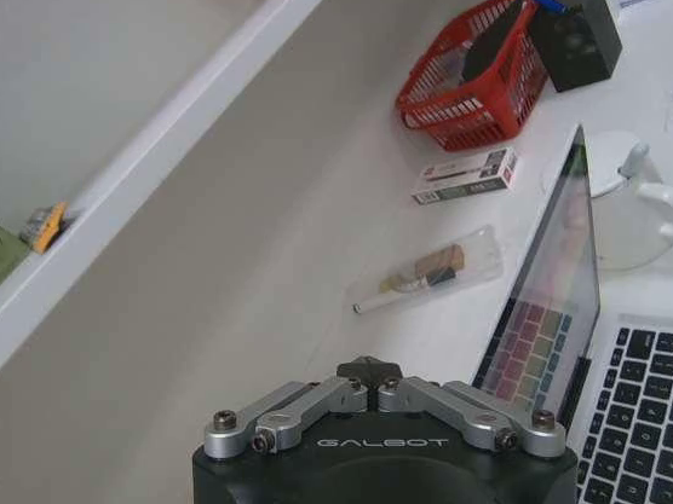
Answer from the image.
### Which has more distance from the camera: the point at column 88, row 154 or the point at column 338, row 258?
the point at column 338, row 258

### Depth to the point at column 666, row 471, please. [centimetres]
approx. 30.0 cm

### How far is the point at column 86, row 13 from me, looking through this camera? [centimetres]
approx. 47.4 cm

